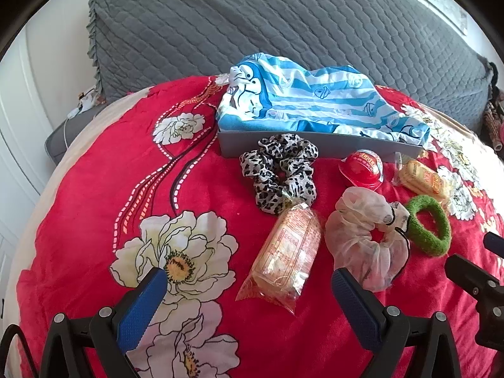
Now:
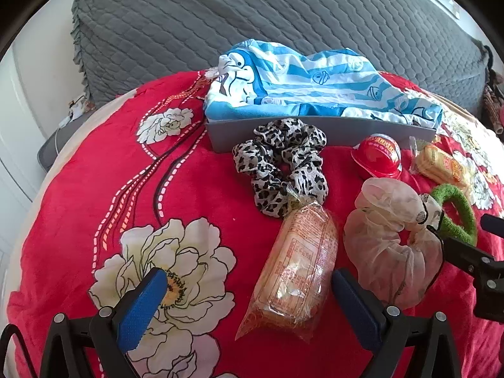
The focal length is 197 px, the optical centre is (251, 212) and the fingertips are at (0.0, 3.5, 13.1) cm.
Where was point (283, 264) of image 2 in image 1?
[274, 246]
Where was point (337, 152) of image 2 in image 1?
[327, 163]
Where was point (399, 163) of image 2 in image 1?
[381, 175]
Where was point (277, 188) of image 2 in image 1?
[274, 190]
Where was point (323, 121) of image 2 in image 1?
[317, 136]
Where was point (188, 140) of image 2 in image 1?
[200, 144]
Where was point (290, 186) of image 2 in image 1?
[285, 190]
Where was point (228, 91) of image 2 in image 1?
[237, 102]
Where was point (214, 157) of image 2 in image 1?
[223, 161]
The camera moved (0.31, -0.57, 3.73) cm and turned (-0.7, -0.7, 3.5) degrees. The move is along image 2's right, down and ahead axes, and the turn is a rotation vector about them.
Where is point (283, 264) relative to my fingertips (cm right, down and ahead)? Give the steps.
Same point in image 1: (274, 246)
Lens distortion: small
With the camera's turn undone = (274, 246) rotated by (0.7, 0.7, -3.5) degrees = (278, 242)
Shift in y = 242 − 264 = -22 px
Pixels from centre = 242 − 212 = 30 px
Depth = (focal length × move down − pixels from centre × move ahead) ÷ shift = (197 × (-0.57) − 30 × 3.73) ÷ (-22) = (-112.29 − 111.9) ÷ (-22) = -224.19 ÷ (-22) = 10.2 cm
Right of the camera ≈ 1.8 cm
Down from the camera ≈ 2.8 cm
From the fingertips = (right, down, depth) − fingertips = (1.8, 2.8, 10.2) − (0.0, 3.5, 13.1) = (1.8, -0.7, -2.9) cm
Is that point where the fingertips would close? maybe
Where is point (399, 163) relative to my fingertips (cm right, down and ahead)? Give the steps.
Same point in image 1: (381, 175)
Lens distortion: too large to triangulate
Depth ≈ 14.3 cm
Right of the camera ≈ 14.1 cm
Down from the camera ≈ -4.6 cm
From the fingertips = (right, down, depth) − fingertips = (14.1, -4.6, 14.3) − (0.0, 3.5, 13.1) = (14.1, -8.1, 1.2) cm
Is that point where the fingertips would close? no
